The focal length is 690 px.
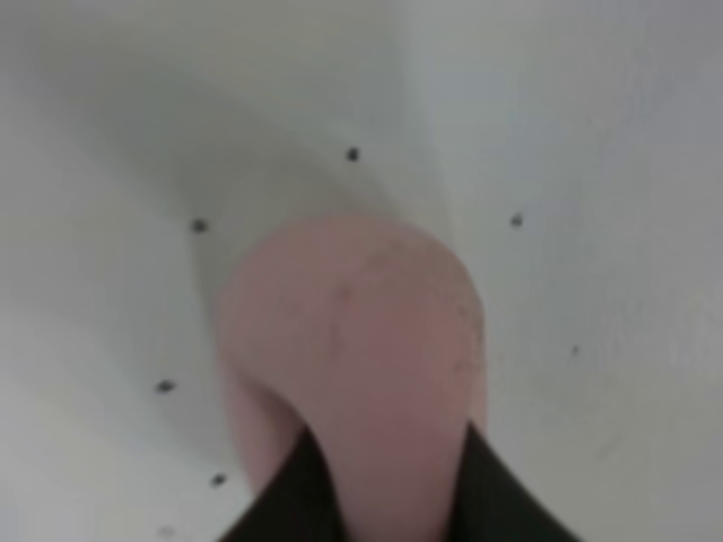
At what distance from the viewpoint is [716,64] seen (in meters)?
0.138

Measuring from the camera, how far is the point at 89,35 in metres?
0.123

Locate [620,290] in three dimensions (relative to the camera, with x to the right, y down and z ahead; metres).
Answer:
(0.059, 0.005, 0.156)

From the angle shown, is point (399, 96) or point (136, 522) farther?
point (136, 522)

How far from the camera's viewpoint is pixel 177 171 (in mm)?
134

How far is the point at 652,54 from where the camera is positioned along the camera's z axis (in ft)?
0.445

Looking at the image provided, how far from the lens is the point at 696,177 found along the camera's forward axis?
0.147m

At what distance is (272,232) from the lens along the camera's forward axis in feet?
0.464

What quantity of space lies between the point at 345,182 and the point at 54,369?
7.3 centimetres

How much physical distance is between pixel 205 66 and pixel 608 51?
7.7 centimetres

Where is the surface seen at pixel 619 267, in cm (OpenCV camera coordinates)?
(5.7, 0.0, 15.3)

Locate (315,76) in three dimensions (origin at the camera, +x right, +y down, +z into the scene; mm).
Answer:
(-8, -36, 130)

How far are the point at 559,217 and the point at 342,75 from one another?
5.5 cm

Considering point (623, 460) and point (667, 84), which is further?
point (623, 460)

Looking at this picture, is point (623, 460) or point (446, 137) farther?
point (623, 460)

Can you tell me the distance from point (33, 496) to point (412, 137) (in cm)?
11.8

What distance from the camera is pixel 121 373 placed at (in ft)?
0.489

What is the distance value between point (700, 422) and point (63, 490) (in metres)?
0.154

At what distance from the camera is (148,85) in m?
0.127

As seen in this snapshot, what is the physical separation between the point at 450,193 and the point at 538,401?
0.058m

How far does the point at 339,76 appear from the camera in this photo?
130 millimetres
